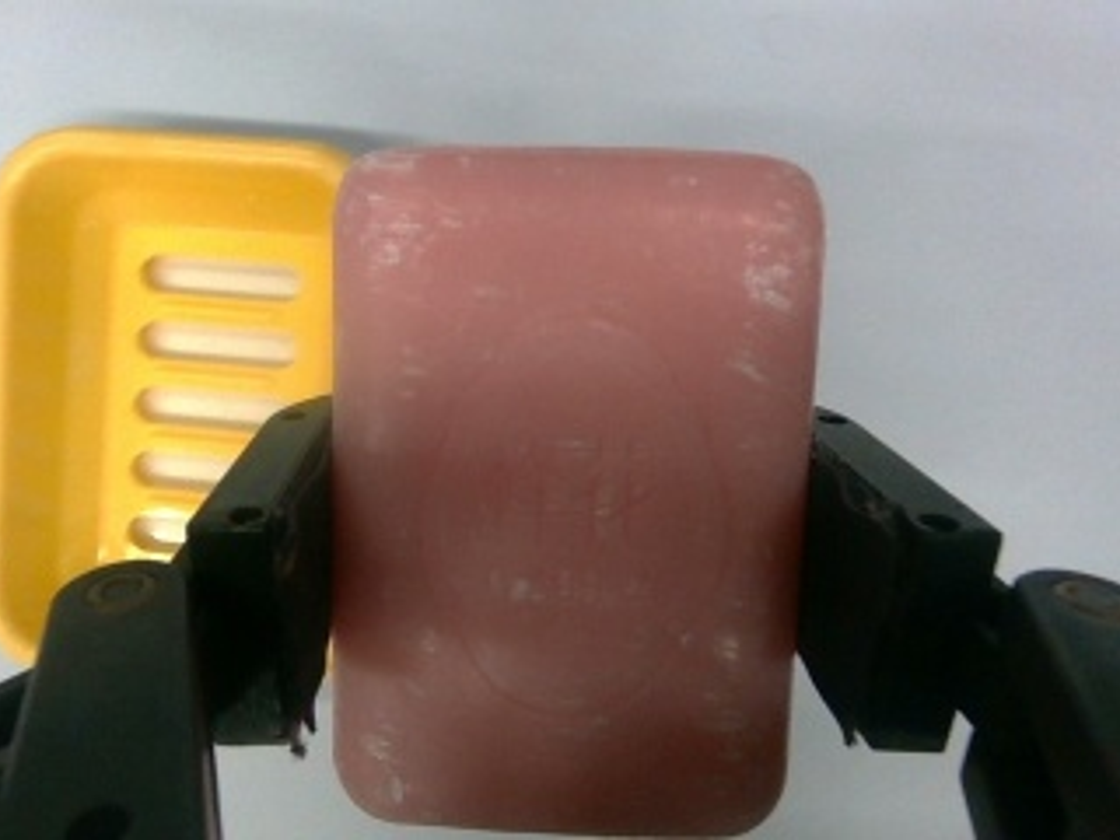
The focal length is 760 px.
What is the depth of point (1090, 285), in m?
0.199
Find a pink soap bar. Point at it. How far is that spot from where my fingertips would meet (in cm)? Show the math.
Where the fingertips would meet: pixel (534, 463), depth ~ 11.2 cm
Pink soap bar: pixel (582, 288), depth ~ 7.1 cm
Ahead = object depth - fingertip depth = 7.1 - 11.2 = -4.1 cm
Right of the fingertips ~ 0.1 cm
Down from the fingertips ~ -1.9 cm
Distance = sqrt(ahead**2 + right**2 + down**2) = sqrt((-4.1)**2 + 0.1**2 + (-1.9)**2) = 4.5 cm
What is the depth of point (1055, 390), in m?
0.202
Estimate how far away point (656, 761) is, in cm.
7.6
